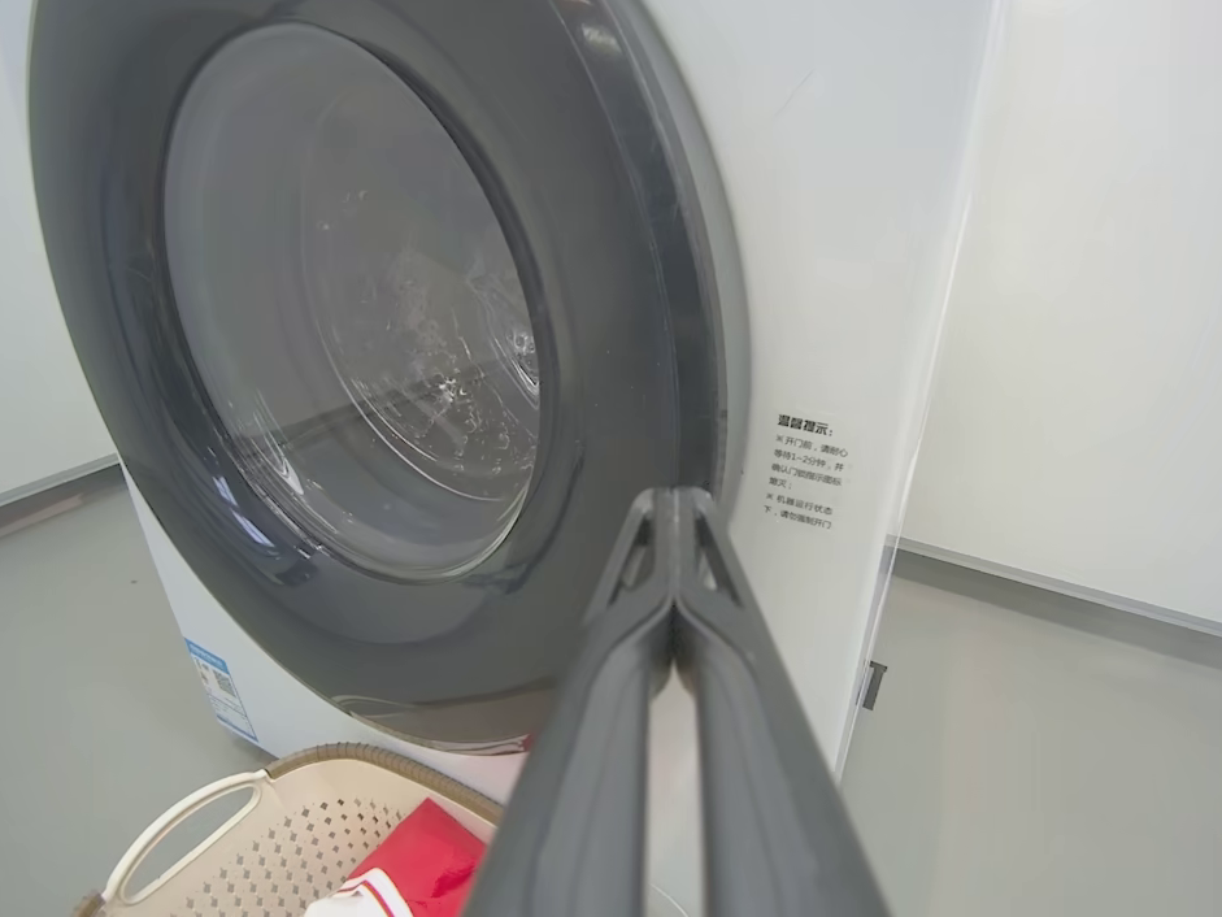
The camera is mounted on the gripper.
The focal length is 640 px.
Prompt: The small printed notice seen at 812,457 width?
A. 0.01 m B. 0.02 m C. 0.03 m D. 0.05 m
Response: C.

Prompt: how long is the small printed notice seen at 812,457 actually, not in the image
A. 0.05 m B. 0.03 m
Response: A.

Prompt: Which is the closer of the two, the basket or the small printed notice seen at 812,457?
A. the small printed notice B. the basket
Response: A.

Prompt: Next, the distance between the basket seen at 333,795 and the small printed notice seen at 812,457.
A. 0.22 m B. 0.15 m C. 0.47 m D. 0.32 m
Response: C.

